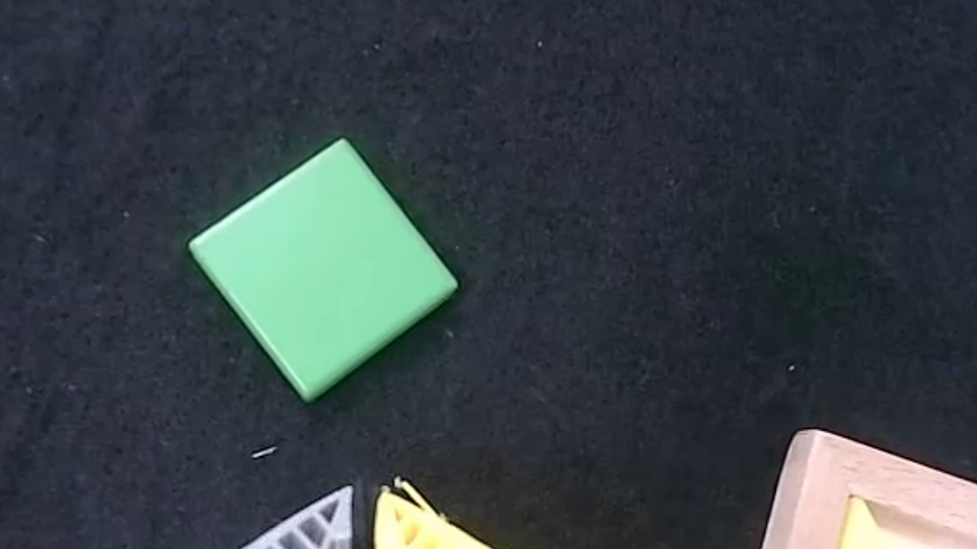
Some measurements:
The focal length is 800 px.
To get the green square over to the black cloth located at (76, 120), would it have to go right or left in the image?
left
Which direction in the image, down or up, should the green square be moved toward the black cloth located at (76, 120)?
up
For grasp planning: is the width of the green square more than 3.1 inches? (yes/no)
no
